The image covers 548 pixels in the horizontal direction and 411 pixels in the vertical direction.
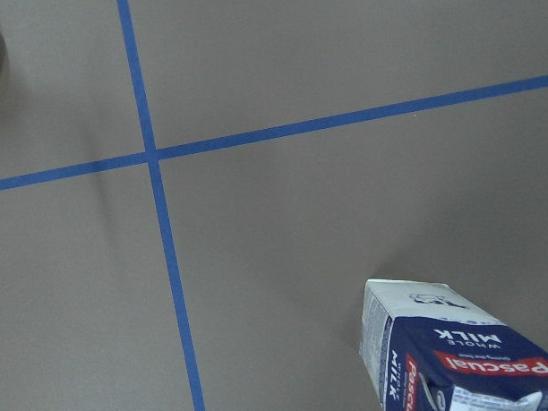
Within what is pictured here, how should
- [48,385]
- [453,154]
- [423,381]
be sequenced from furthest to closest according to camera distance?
1. [48,385]
2. [453,154]
3. [423,381]

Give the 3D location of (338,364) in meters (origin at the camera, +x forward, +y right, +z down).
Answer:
(0.382, 0.059, 0.146)

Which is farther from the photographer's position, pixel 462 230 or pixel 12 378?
pixel 12 378

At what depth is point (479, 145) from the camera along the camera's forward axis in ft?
1.214

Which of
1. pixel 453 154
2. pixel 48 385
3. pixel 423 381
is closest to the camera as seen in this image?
pixel 423 381

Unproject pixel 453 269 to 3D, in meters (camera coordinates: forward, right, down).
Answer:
(0.375, 0.162, 0.057)

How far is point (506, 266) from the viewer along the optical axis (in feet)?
1.221

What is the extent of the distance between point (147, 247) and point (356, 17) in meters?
0.282

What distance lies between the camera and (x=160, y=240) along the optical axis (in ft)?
1.267

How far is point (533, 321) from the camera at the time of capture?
373 mm

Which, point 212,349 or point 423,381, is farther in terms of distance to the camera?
point 212,349

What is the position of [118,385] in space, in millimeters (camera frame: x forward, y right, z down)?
(392, -146, 169)

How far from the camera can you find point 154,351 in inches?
15.35

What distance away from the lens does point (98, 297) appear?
0.391 meters

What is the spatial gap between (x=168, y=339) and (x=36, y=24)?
317mm

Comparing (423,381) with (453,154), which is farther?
(453,154)

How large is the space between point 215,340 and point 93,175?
0.625ft

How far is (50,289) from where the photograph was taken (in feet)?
1.288

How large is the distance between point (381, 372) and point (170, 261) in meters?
0.207

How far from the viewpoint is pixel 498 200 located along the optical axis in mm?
371

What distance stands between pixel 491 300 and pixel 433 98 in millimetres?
189

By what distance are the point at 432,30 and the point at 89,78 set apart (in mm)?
314

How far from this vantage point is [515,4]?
36.5cm
